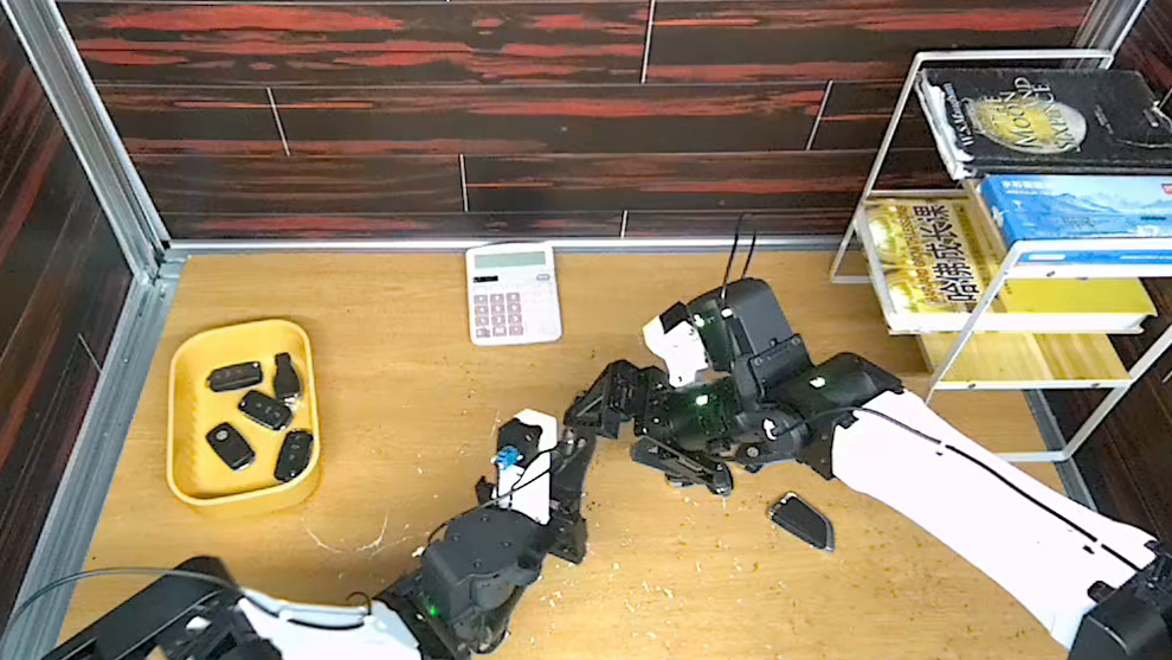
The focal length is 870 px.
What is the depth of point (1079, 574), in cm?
45.9
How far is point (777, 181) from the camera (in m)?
1.190
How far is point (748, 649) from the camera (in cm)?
87.8
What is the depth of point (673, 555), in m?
0.945
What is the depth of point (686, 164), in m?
1.158
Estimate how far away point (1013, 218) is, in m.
0.776
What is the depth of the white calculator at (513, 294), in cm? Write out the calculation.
Edge pixels: (470, 296), (556, 292)
Real size ≈ 11.5 cm
Size in pixels = sqrt((556 - 470)^2 + (296 - 292)^2) = 86 px
Depth = focal length * real size / size in pixels = 870 * 11.5 / 86 = 116.3 cm
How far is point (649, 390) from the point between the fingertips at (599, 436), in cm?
11.0
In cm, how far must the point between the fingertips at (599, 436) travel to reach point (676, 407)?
11.8
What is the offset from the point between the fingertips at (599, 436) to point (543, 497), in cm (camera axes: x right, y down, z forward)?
-5.5, 3.9, -9.8
